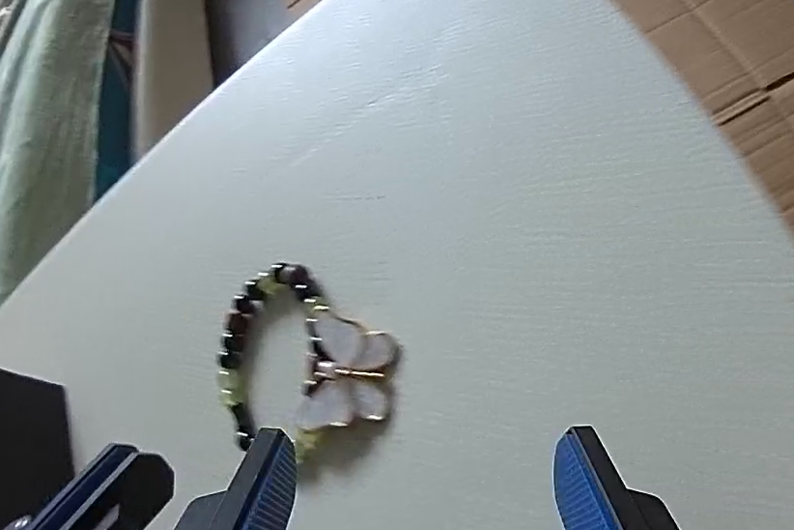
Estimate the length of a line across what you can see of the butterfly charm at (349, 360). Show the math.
Real span ≈ 3.4 cm
Edge pixels: (341, 427), (355, 321)
Span in pixels = √((355 − 341)² + (427 − 321)²) = 107 px
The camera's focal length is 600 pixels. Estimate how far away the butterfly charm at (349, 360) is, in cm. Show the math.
Distance = focal length × real span / span in pixels = 600 × 3.4 / 107 = 19.1 cm
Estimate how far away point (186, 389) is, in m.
0.234
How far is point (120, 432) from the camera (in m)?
0.250
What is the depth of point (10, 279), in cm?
41.6
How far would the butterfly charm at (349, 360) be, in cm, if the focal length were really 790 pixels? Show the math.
Distance = focal length × real span / span in pixels = 790 × 3.4 / 107 = 25.1 cm
